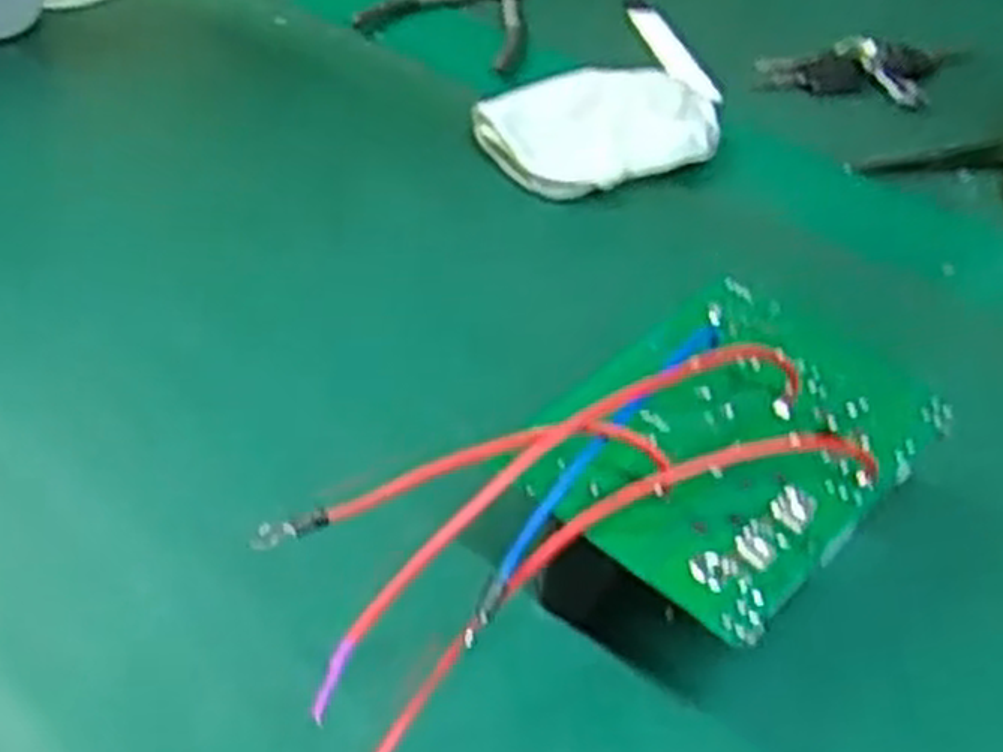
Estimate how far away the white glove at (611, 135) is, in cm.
66.4
